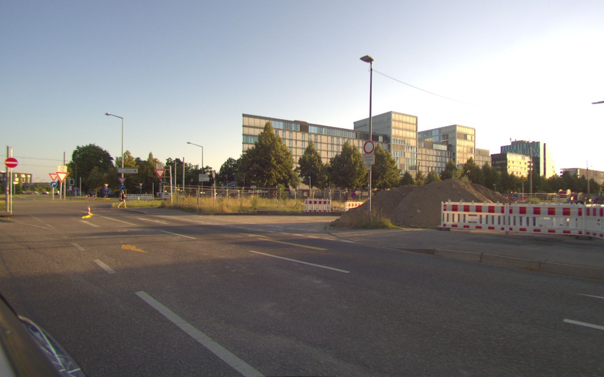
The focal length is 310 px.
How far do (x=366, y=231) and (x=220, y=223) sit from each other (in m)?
7.93

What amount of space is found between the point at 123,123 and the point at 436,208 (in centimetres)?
3381

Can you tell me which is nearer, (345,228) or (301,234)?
(301,234)

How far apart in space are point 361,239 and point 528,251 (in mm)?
4473

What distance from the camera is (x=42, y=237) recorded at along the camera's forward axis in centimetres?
1018

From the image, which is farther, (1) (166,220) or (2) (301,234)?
(1) (166,220)

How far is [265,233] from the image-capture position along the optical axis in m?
11.5

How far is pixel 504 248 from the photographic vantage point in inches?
290

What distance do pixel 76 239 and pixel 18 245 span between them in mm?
1419

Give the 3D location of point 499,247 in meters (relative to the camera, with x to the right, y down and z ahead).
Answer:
(4.80, 1.39, 7.46)

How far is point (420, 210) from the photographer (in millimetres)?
15152

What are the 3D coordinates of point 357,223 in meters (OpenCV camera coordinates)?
(2.53, 1.48, 13.28)

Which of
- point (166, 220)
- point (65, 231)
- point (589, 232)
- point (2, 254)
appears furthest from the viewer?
point (166, 220)

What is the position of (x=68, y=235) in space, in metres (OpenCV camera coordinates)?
(-7.90, 1.60, 10.82)

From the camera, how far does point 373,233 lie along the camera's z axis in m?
11.5

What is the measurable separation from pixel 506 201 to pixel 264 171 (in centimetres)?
4155

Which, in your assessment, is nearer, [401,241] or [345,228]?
[401,241]

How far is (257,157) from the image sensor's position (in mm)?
55914

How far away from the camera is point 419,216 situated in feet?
48.5

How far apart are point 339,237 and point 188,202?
19034 mm

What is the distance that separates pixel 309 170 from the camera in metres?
64.2

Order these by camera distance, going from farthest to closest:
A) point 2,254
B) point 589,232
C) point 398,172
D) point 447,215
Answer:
point 398,172 → point 447,215 → point 589,232 → point 2,254

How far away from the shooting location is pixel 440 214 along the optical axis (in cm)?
1456
